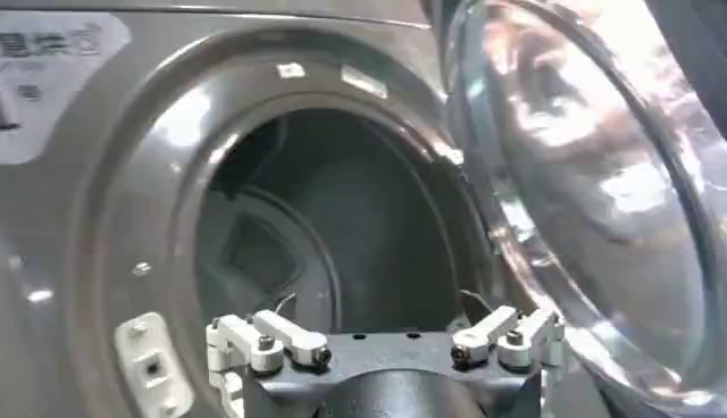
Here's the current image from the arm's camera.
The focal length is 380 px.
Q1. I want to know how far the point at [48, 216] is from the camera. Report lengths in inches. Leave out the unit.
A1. 11.3

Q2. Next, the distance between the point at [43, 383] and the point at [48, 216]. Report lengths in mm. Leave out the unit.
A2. 122

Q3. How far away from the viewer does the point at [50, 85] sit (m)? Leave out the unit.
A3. 0.307

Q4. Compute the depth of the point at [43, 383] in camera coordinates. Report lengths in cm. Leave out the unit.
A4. 26.9

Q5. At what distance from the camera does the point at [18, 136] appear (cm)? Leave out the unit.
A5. 28.9

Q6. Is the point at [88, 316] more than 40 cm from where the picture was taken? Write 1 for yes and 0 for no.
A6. 0

